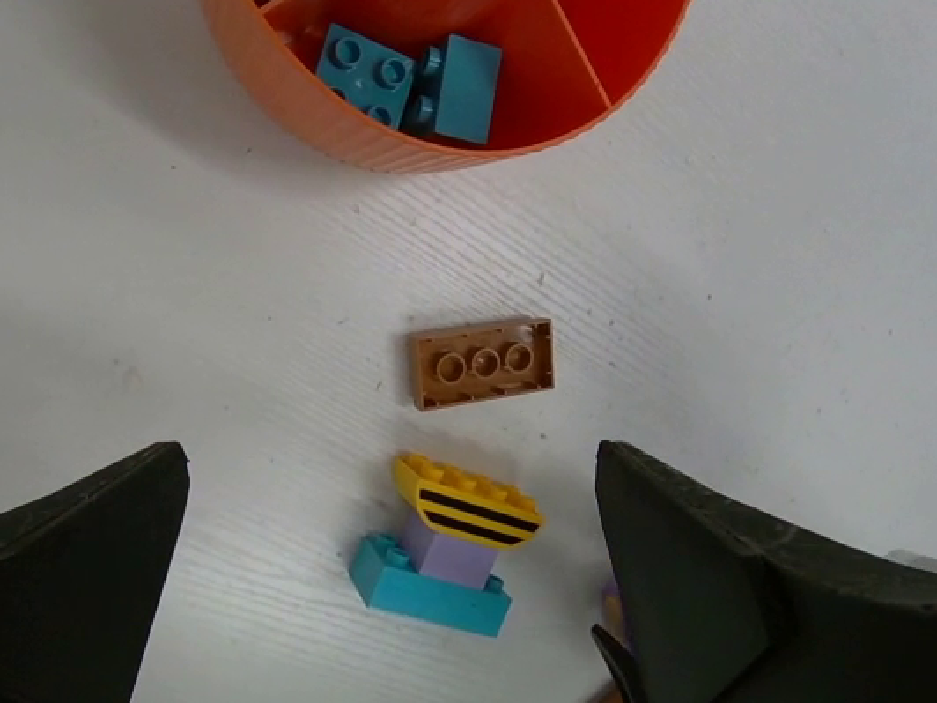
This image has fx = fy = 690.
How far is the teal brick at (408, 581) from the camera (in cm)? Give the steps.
Actual size ≈ 7.0 cm
Edge pixels: (352, 560), (503, 619)
Size in pixels = √((503 − 352)² + (619 − 560)²) = 162 px
Depth = focal length × actual size ÷ size in pixels = 690 × 7.0 ÷ 162 = 29.8 cm
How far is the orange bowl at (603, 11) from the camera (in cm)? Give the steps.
Actual size ≈ 13.2 cm
Edge pixels: (228, 60), (657, 60)
Size in pixels = 657 − 228 = 429 px
Depth = focal length × actual size ÷ size in pixels = 690 × 13.2 ÷ 429 = 21.2 cm
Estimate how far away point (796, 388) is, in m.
0.37
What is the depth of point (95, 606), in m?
0.11
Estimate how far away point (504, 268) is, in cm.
30.3
